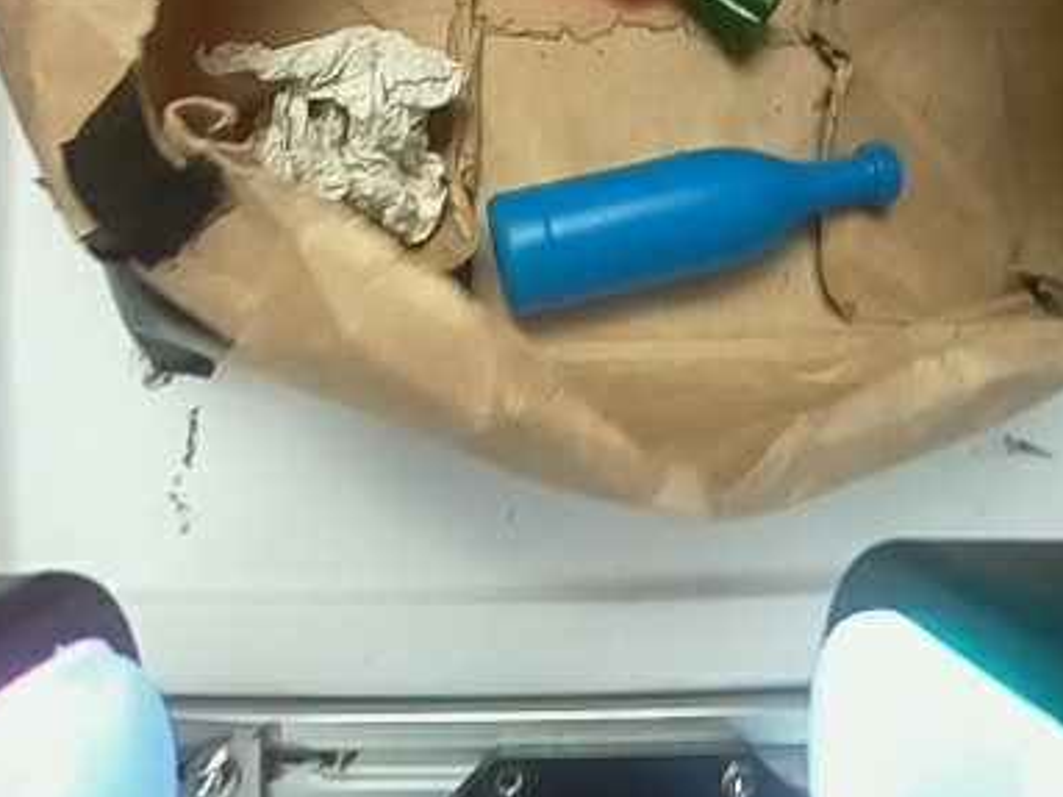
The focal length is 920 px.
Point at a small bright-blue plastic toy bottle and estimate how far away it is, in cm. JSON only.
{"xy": [698, 212], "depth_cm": 23.8}
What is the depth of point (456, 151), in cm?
25.6
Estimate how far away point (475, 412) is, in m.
0.142
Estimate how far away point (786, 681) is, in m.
0.251
